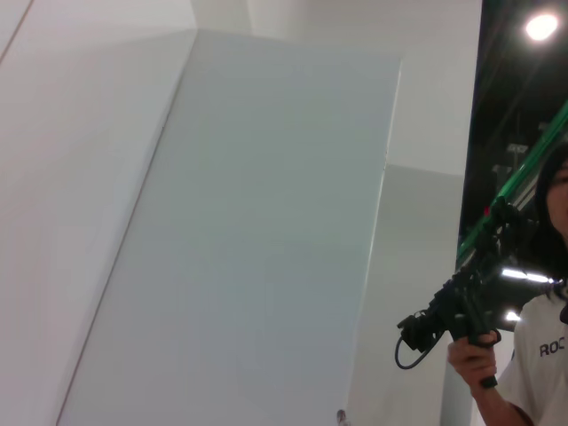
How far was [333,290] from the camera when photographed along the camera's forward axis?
2.664 feet

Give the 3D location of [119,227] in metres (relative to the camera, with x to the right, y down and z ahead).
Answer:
(-0.238, 0.019, 0.816)

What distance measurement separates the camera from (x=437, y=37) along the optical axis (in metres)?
2.686

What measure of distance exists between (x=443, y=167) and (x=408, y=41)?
2.380ft

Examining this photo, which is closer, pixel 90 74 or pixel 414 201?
pixel 90 74

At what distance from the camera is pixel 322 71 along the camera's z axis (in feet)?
3.201

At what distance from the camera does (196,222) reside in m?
0.850

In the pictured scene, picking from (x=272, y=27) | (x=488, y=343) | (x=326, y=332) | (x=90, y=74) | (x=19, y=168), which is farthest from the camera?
(x=272, y=27)

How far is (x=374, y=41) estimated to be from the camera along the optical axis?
269.5 cm

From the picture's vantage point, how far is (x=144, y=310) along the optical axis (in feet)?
2.614

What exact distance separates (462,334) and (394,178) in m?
1.382

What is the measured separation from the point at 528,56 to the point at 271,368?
18.662 ft

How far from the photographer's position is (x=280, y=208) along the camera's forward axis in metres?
0.864

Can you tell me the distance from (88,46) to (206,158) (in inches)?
10.93

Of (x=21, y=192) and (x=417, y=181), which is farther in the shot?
(x=417, y=181)

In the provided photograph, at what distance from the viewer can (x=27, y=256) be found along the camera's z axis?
0.621 metres

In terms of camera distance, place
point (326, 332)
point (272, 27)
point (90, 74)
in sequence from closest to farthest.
1. point (90, 74)
2. point (326, 332)
3. point (272, 27)

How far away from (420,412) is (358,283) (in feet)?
3.942

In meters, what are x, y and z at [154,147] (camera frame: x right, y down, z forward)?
(-0.202, -0.111, 0.889)

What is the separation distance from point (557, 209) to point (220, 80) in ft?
2.296

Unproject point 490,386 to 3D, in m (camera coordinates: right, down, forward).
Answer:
(0.400, 0.323, 1.029)

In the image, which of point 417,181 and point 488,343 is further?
point 417,181

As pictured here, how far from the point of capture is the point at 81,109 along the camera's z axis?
674mm
